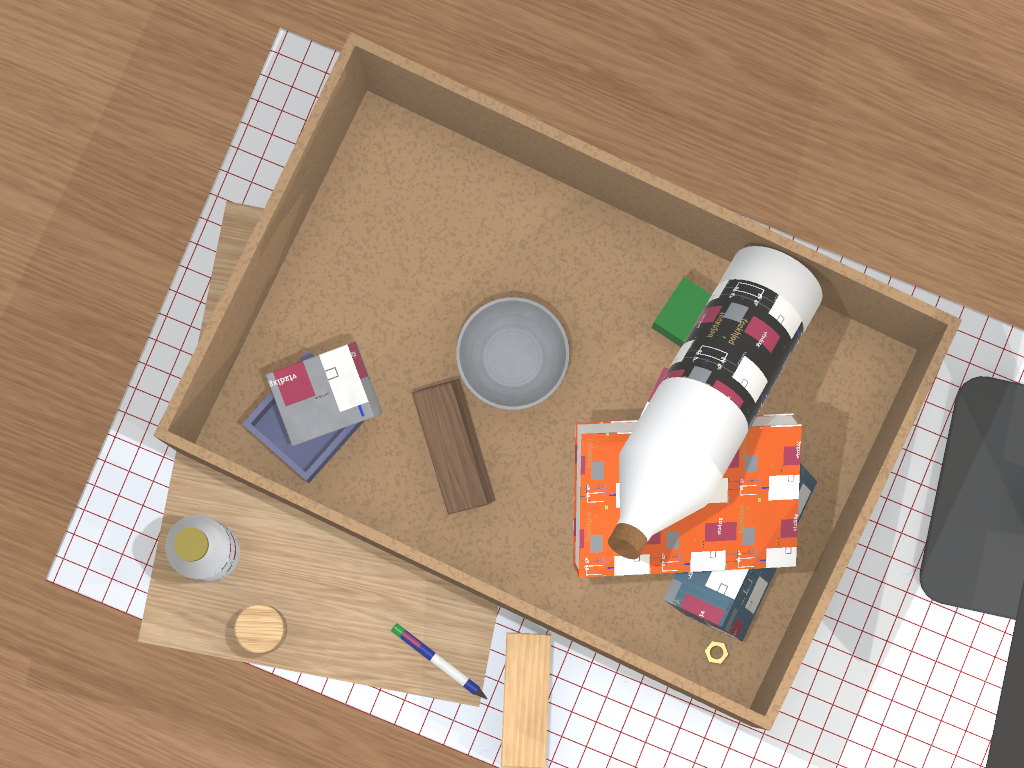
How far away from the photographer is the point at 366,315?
3010 millimetres

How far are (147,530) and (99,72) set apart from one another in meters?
0.835

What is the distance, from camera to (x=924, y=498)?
2.996 metres

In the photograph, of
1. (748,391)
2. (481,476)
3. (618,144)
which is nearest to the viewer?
(748,391)

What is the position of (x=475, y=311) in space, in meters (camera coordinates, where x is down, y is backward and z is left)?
(-0.069, -3.010, 0.035)

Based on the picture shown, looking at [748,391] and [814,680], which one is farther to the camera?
[814,680]

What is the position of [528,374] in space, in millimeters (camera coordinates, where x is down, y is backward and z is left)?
(-9, -3000, -16)

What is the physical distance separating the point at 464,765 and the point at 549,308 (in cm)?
76.4

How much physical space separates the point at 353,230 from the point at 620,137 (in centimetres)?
69.8

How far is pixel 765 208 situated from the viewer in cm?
363.6

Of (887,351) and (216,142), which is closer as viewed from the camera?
(887,351)

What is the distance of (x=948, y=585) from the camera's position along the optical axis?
2979 mm

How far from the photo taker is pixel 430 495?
2.994 meters

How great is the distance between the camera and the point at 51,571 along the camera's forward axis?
299.2cm

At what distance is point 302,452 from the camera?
2995 millimetres

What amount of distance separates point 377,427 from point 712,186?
2.558 ft

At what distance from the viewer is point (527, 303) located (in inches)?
117.01

